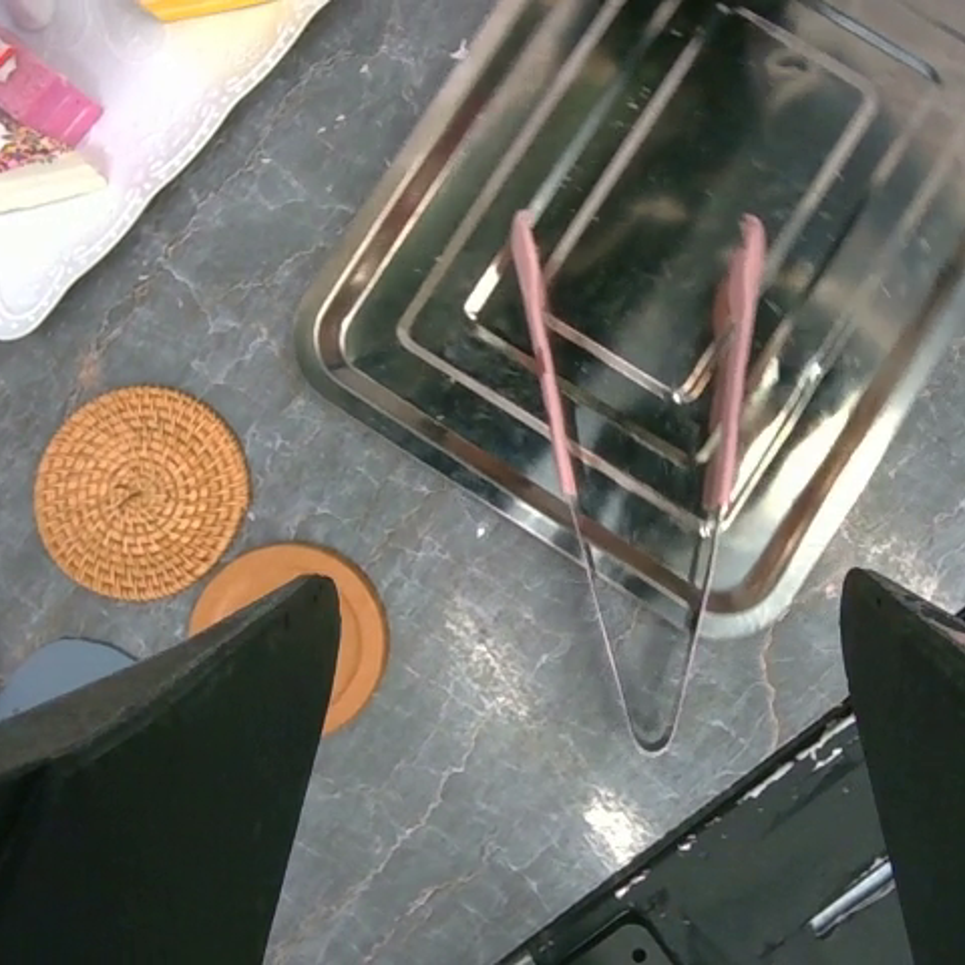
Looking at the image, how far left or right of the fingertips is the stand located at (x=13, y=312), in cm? left 25.8 cm
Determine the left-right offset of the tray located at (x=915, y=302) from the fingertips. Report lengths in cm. right 15.2 cm
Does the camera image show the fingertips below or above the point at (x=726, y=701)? above
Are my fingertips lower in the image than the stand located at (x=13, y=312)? yes
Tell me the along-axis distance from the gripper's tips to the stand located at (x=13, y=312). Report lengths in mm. ~226 mm
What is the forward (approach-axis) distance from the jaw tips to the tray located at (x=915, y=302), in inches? ~9.5 in
